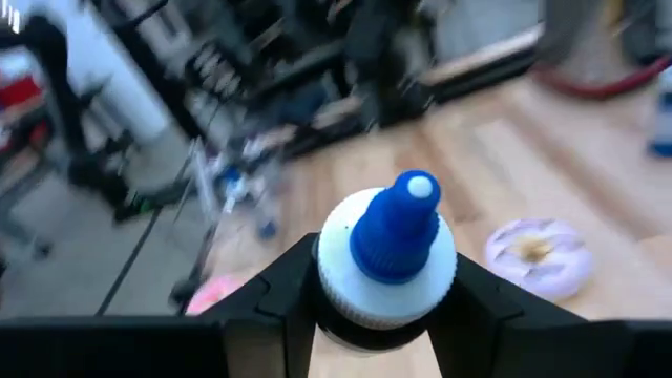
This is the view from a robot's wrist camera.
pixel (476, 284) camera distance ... 0.07 metres
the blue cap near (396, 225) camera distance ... 0.06 metres
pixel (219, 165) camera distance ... 0.55 metres
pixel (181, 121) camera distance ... 0.61 metres
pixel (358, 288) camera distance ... 0.07 metres
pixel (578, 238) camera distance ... 0.30 metres
